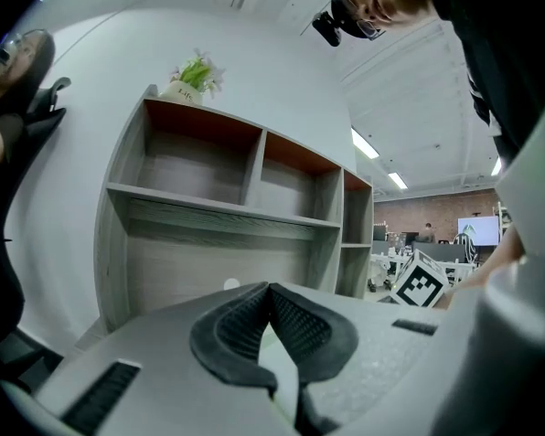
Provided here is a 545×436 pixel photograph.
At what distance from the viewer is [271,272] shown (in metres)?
0.457

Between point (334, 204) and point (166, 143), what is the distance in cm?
57.3

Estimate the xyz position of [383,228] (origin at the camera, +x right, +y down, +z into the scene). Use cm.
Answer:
(202.0, 20.3, 212.5)

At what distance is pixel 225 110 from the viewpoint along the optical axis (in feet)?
1.291

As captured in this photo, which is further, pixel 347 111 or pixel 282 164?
pixel 347 111

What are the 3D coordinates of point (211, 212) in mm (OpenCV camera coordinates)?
(-166, -15, 357)

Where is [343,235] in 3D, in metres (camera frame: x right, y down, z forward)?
(0.353, 0.087, 0.643)

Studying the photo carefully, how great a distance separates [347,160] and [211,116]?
74.1 cm

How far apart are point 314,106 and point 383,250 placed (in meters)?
2.490

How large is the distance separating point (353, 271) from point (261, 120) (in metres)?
0.789

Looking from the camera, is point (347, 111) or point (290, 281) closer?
point (290, 281)

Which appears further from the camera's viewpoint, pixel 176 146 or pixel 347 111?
pixel 347 111

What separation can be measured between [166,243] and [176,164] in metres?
0.220

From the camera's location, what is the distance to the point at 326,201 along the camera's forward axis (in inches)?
19.63

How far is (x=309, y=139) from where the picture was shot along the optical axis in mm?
576

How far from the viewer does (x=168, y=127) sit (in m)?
0.286

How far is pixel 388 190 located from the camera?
13.985ft

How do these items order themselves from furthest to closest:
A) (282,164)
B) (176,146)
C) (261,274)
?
(282,164)
(261,274)
(176,146)

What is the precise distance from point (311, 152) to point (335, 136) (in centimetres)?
45.7

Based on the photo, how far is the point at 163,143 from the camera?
0.990 ft

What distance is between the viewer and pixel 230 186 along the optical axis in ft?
1.313

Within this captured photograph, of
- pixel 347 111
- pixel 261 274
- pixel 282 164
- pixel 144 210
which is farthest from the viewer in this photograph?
pixel 347 111

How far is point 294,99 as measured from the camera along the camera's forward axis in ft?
1.822
